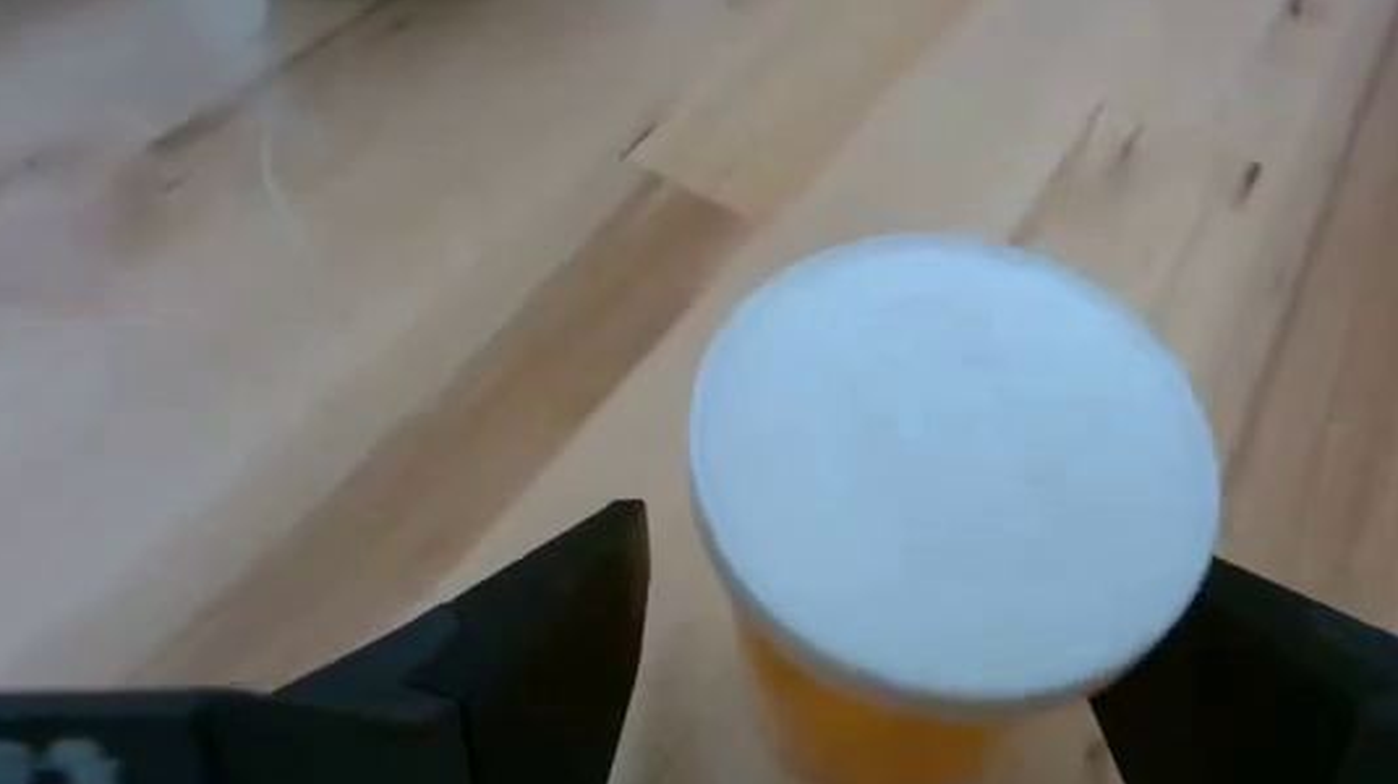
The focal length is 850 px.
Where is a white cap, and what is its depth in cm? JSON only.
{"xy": [957, 469], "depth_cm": 7.3}
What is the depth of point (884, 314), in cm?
8.2
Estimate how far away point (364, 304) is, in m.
0.17
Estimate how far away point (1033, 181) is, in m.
0.19
